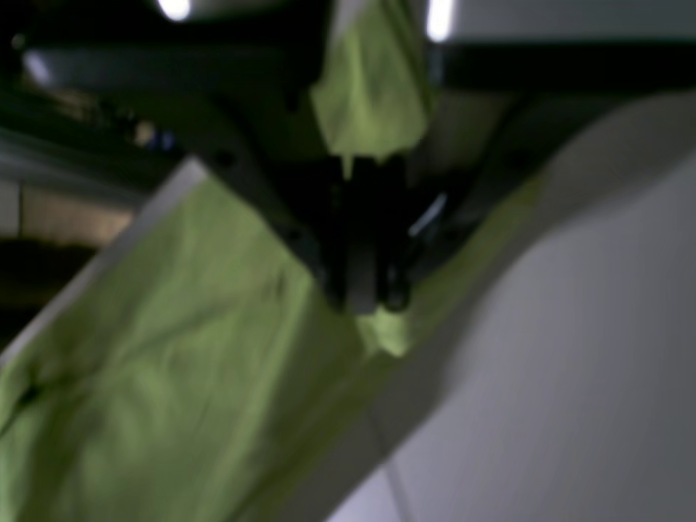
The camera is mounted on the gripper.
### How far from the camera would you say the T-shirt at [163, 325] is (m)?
0.298 metres

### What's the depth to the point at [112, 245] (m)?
0.364 metres

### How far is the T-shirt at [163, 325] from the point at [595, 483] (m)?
0.281 metres

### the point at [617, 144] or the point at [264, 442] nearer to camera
The point at [617, 144]

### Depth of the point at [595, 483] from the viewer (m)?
0.135 metres

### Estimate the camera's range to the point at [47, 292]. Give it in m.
1.054 metres

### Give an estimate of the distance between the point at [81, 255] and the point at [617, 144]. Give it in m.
1.303 metres

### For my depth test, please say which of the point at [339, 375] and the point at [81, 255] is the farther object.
The point at [81, 255]

